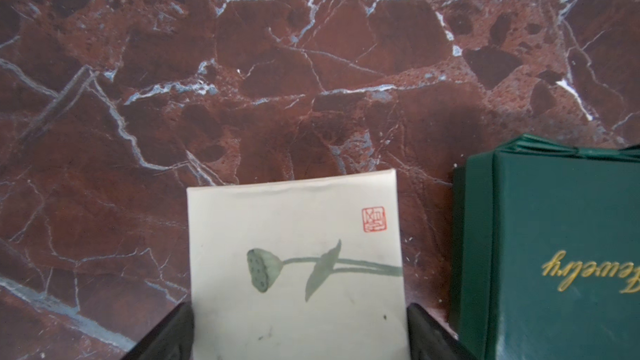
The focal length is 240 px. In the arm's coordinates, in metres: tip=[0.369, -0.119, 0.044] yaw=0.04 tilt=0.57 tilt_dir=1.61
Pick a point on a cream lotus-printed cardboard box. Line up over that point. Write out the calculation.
Cream lotus-printed cardboard box: at (295, 253)
Where the gripper would land: (302, 317)
Error right in the picture: about -0.002 m
Error up in the picture: about 0.024 m
Picture right, in the arm's axes = (cos(yaw), sin(yaw)) = (cos(0.04), sin(0.04)) = (0.999, 0.040)
Picture up, in the arm's axes = (-sin(yaw), cos(yaw)) = (-0.040, 0.999)
Move = error right * picture right + error up * picture up = -0.002 * (0.999, 0.040) + 0.024 * (-0.040, 0.999) = (-0.003, 0.024) m
Goal = tip + move = (0.369, -0.119) + (-0.003, 0.024) = (0.366, -0.095) m
Distance to move = sqrt((-0.003)^2 + 0.024^2) = 0.024 m
Already lined up (within 0.02 m)? 0.024 >= 0.02, so no
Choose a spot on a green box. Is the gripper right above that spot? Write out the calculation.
Green box: at (545, 318)
Where the gripper would land: (302, 317)
Error right in the picture: about 0.096 m
Error up in the picture: about -0.001 m
Picture right, in the arm's axes = (cos(yaw), sin(yaw)) = (cos(0.04), sin(0.04)) = (0.999, 0.040)
Picture up, in the arm's axes = (-sin(yaw), cos(yaw)) = (-0.040, 0.999)
Move = error right * picture right + error up * picture up = 0.096 * (0.999, 0.040) + (-0.001) * (-0.040, 0.999) = (0.096, 0.003) m
Goal = tip + move = (0.369, -0.119) + (0.096, 0.003) = (0.465, -0.116) m
Distance to move = sqrt(0.096^2 + 0.003^2) = 0.096 m
Lined up (within 0.02 m)? 0.096 >= 0.02, so no
